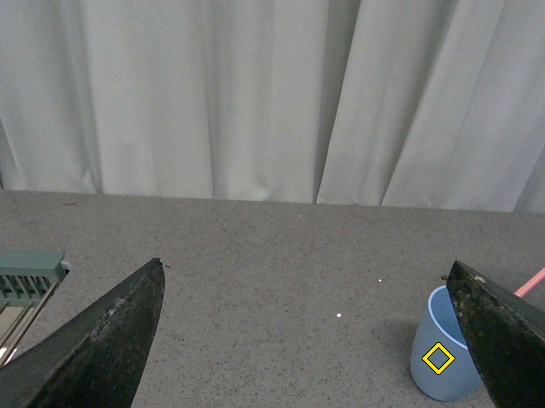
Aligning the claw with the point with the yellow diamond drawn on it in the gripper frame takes 14.4 cm to the right and 20.9 cm down.
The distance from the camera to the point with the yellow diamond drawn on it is 31.2 cm.
